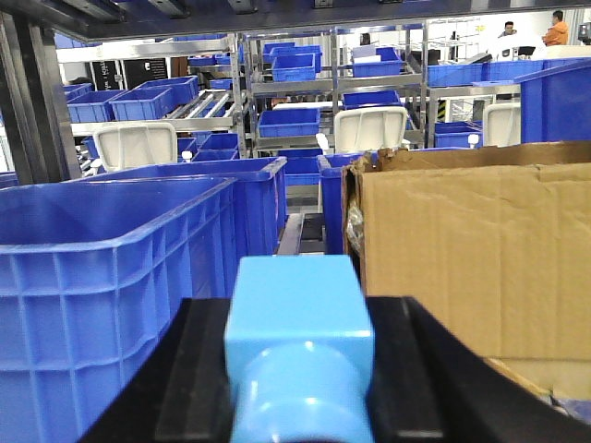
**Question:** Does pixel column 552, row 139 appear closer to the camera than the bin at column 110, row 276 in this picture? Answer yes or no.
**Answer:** no

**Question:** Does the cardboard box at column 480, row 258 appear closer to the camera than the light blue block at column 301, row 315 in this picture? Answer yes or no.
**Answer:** no

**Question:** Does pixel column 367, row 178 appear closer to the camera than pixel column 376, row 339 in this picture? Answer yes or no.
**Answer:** no

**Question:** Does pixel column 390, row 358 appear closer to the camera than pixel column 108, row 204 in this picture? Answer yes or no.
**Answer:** yes

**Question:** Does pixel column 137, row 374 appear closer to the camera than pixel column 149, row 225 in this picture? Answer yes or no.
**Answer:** yes

